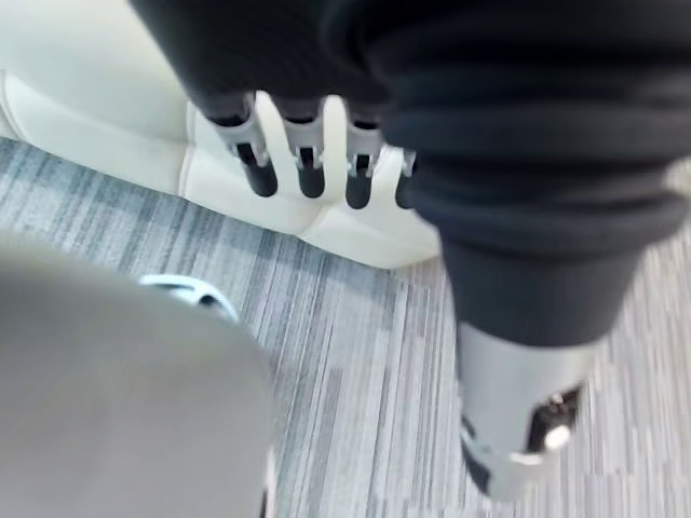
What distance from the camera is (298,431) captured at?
0.55 metres

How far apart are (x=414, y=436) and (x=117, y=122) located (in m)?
0.69

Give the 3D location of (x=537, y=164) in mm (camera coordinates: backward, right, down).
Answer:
(-40, 22, -13)

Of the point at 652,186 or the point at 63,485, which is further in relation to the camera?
the point at 63,485

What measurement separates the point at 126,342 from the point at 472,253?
0.16 meters

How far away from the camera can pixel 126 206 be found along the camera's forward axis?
0.51m

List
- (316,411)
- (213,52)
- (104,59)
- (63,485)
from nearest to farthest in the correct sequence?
(213,52) < (63,485) < (104,59) < (316,411)

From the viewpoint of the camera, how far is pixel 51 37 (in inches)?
10.58

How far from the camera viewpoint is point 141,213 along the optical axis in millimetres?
522

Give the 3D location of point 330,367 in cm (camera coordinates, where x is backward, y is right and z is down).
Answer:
(-60.1, -4.4, 18.2)

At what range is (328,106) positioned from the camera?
29.8 centimetres

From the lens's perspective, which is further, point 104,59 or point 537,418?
point 104,59

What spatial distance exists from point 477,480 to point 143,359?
14.7 centimetres

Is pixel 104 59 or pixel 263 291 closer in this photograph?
pixel 104 59

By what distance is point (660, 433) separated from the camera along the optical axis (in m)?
1.01

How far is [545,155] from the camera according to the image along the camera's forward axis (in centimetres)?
3.8

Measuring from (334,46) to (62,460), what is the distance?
15.4 centimetres

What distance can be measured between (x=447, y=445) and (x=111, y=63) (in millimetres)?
785

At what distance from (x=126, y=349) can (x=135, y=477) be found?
53mm

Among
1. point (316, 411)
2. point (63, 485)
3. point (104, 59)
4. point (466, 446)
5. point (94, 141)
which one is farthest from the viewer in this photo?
point (316, 411)

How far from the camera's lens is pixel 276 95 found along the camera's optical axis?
0.06 m

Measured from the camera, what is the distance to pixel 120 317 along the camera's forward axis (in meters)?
0.15

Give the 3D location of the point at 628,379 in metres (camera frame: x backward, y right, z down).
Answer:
(-1.003, 0.846, 0.341)
